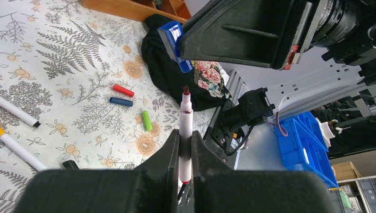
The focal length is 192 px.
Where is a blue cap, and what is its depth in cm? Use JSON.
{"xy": [174, 38], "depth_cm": 11.8}
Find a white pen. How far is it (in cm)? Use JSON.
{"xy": [185, 116], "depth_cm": 11.8}
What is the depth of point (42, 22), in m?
0.33
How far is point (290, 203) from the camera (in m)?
0.03
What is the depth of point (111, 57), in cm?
39.7
